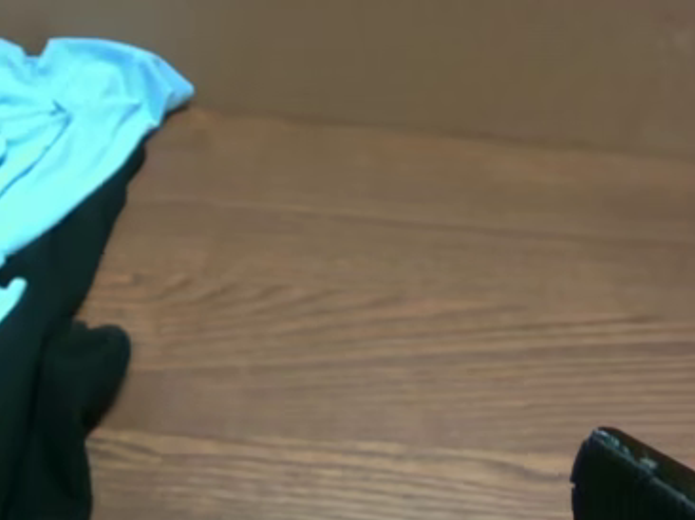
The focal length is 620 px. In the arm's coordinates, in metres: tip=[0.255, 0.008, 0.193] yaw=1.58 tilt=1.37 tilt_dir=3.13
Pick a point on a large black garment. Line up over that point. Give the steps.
Large black garment: pixel (50, 365)
Spot straight below the gripper: below the image
Offset right in the image ≈ -0.100 m
Offset up in the image ≈ 0.145 m
Image right, in the arm's axes = (cos(yaw), sin(yaw)) = (cos(1.58), sin(1.58)) = (-0.009, 1.000)
Image up, in the arm's axes = (-sin(yaw), cos(yaw)) = (-1.000, -0.009)
Move = offset right × image right + offset up × image up = -0.100 × (-0.009, 1.000) + 0.145 × (-1.000, -0.009) = (-0.144, -0.101) m
Goal = tip + move = (0.255, 0.008) + (-0.144, -0.101) = (0.111, -0.093) m
Distance to move = √((-0.144)² + (-0.101)²) = 0.176 m
Lined up to begin with (within 0.02 m)? 0.176 ≥ 0.02, so no
